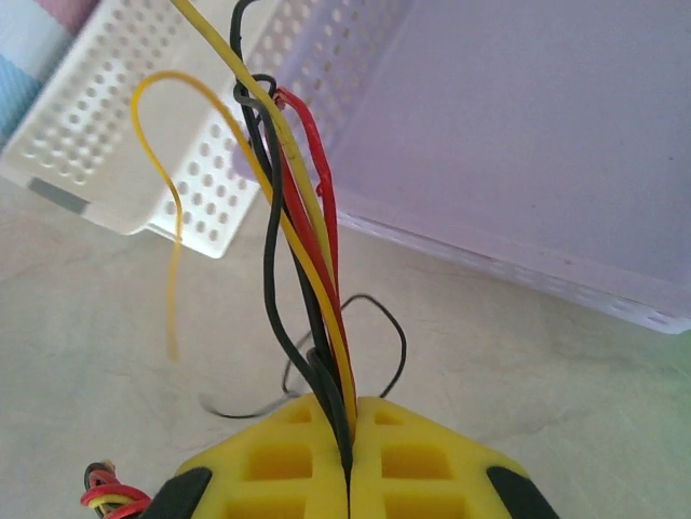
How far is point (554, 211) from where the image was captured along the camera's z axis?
0.250m

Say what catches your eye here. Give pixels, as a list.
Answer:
- cables [308,270]

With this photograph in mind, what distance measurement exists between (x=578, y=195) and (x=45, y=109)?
42.5cm

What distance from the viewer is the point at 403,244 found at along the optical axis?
27.6cm

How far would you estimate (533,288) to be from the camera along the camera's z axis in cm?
23.6

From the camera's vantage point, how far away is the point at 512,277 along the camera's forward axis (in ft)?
0.757

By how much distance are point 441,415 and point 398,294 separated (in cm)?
7.6

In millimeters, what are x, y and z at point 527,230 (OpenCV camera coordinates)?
(111, -18, 252)

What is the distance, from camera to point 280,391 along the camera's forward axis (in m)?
0.277

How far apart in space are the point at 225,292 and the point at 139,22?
290 millimetres

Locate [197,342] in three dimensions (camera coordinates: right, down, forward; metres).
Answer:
(-0.107, 0.060, 0.315)

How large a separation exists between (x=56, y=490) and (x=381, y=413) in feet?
1.156

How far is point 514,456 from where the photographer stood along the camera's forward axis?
21.7cm

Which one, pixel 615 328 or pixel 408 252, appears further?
pixel 408 252

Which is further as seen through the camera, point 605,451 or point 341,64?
point 341,64

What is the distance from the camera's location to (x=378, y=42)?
0.326m

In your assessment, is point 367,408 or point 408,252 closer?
point 367,408

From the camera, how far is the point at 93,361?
1.141 ft
